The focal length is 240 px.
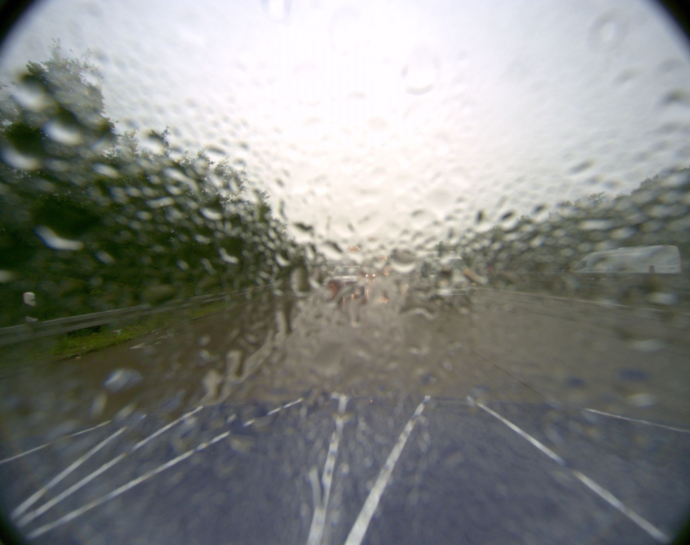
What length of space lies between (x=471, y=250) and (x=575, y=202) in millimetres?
26585

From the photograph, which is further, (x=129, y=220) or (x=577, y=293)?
(x=577, y=293)

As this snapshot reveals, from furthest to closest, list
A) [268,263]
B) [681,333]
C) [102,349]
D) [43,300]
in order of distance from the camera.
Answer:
1. [268,263]
2. [43,300]
3. [681,333]
4. [102,349]

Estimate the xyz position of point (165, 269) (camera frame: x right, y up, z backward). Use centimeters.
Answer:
(-952, 30, -1276)

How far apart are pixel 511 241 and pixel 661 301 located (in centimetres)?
5716

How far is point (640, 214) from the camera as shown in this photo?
3289 cm

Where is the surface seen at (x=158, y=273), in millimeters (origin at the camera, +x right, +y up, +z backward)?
(-9623, 87, -12407)

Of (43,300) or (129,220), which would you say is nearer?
(43,300)

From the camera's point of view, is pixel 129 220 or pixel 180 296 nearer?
pixel 129 220

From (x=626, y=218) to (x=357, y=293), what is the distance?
149ft

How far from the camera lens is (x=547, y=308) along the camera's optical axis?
9.86m

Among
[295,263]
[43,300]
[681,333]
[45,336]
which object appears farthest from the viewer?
[295,263]

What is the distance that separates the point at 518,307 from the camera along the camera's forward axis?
33.2ft

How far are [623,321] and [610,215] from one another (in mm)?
40349

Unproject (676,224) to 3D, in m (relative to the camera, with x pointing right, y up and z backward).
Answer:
(39.42, 5.97, -28.92)

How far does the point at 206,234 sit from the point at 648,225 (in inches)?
2086

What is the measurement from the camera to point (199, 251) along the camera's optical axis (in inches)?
586

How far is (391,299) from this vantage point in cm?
1382

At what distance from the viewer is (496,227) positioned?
2786 inches

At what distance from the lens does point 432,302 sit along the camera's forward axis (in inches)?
472

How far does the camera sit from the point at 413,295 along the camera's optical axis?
13560 mm

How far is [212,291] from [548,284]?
2117cm

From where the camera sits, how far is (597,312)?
859cm
